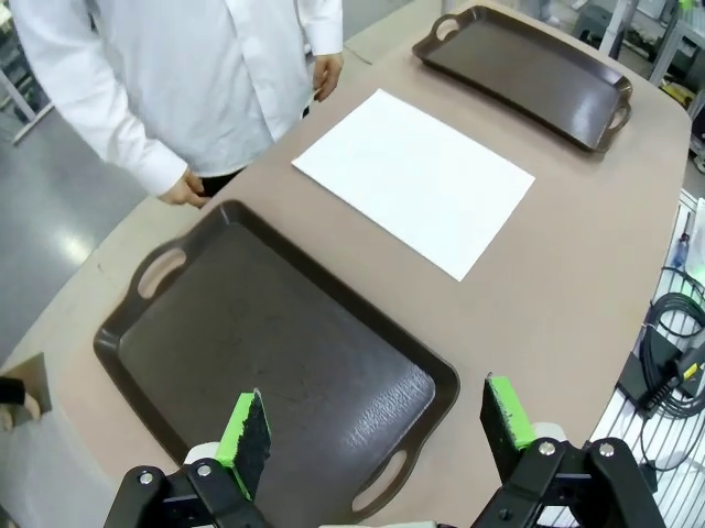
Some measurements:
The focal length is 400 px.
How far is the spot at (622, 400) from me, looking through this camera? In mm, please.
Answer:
523
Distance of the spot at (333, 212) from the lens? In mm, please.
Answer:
535
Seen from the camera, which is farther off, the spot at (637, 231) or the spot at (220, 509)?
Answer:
spot at (637, 231)
